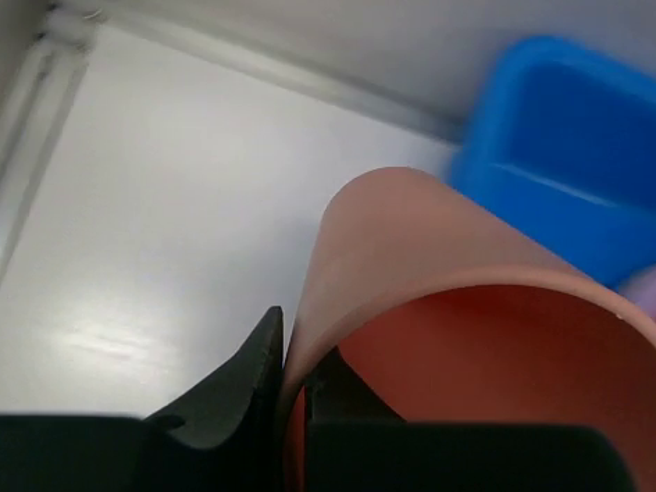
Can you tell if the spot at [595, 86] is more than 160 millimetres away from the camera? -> Yes
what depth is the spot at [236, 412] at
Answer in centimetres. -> 8 centimetres
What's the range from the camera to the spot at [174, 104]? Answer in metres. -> 0.47 metres
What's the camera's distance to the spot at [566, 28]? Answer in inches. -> 15 inches
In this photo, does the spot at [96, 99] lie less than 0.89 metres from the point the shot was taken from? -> Yes
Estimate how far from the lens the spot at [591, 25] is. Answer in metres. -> 0.37 metres
